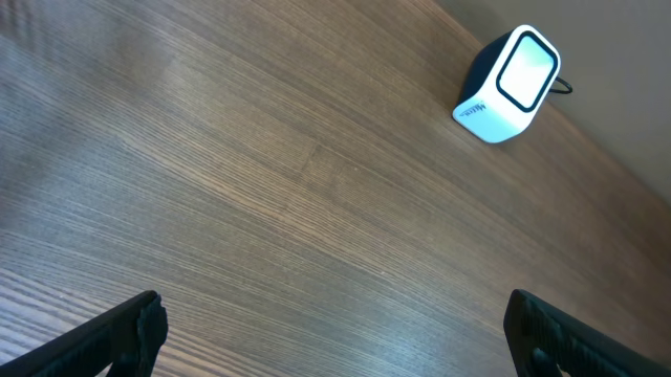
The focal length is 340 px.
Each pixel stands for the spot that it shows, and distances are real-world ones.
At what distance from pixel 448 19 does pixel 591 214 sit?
1.305 feet

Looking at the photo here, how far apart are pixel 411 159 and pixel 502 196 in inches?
6.33

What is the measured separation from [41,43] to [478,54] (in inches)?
19.10

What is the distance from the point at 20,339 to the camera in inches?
9.96

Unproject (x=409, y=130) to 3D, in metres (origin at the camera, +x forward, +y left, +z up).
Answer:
(0.428, -0.092, 0.075)

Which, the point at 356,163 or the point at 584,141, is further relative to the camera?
the point at 584,141

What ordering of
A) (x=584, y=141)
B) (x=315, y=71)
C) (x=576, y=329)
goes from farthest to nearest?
(x=584, y=141) → (x=315, y=71) → (x=576, y=329)

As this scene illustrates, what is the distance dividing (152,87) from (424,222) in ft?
1.07

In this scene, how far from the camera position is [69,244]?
0.27 metres

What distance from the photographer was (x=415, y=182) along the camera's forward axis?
16.59 inches

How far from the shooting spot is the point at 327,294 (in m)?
0.36

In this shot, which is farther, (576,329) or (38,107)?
(38,107)

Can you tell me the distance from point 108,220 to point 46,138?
0.08 meters

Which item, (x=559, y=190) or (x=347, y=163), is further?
(x=559, y=190)

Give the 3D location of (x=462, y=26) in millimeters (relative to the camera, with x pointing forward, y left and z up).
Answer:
(493, -185, 238)

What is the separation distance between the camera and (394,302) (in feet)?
1.27

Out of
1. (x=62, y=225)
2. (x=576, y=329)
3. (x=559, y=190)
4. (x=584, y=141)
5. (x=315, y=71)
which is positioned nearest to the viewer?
(x=576, y=329)

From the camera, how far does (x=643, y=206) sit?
0.63 metres

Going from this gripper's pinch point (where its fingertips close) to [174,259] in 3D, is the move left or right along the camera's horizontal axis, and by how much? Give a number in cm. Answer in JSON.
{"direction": "left", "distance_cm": 14.3}

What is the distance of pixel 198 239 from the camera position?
12.29 inches

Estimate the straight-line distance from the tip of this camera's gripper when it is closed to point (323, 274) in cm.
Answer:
26.8

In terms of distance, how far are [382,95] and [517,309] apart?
0.36 m

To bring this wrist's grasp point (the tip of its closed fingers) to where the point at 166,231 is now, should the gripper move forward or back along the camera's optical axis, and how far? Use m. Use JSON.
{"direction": "forward", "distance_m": 0.207}

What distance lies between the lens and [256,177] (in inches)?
13.45

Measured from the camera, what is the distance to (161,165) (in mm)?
307

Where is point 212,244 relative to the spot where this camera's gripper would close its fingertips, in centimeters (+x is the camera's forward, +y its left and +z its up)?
(22.1, 11.4, -1.7)

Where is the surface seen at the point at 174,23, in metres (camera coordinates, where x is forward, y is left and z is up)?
(0.329, 0.157, 0.162)
